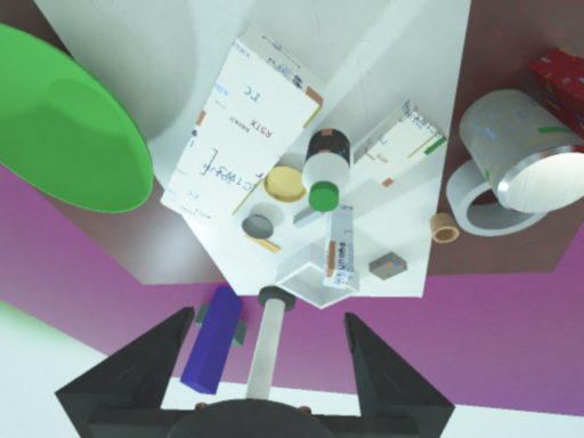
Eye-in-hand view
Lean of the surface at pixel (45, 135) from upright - 54°
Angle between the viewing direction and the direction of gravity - 45°
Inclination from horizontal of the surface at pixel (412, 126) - 0°
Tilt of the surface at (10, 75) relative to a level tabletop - 37°
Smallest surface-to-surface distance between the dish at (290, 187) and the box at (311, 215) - 2.4 cm
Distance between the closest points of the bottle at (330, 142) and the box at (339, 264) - 7.7 cm
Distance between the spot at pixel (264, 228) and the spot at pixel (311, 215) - 10.7 cm
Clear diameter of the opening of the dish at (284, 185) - 6.3 cm
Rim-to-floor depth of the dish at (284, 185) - 0.8 cm
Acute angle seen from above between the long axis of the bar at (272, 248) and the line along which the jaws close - 35°
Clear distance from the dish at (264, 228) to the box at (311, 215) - 3.8 cm
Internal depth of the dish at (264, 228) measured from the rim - 1.1 cm
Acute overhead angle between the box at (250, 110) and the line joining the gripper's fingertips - 56°
